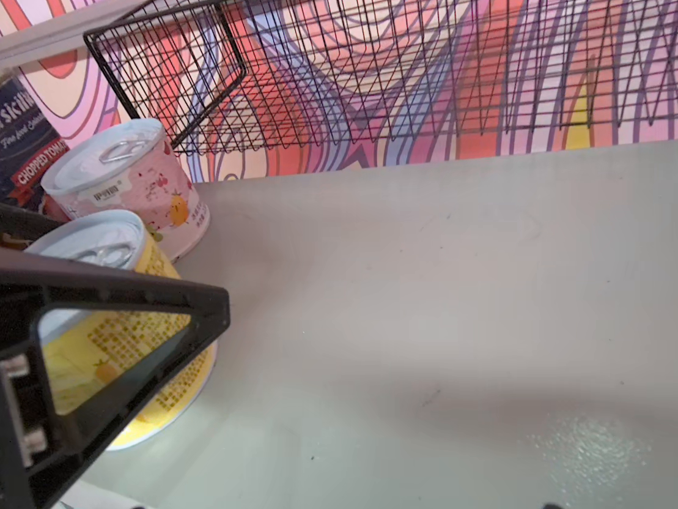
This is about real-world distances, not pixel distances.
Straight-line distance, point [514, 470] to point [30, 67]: 0.737 m.
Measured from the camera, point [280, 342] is 0.184 m away.
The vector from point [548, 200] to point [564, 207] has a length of 0.009 m.
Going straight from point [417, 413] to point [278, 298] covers 0.093 m.
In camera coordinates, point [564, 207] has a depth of 0.196 m.
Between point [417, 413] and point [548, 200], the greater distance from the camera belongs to point [548, 200].
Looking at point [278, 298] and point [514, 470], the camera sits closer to point [514, 470].
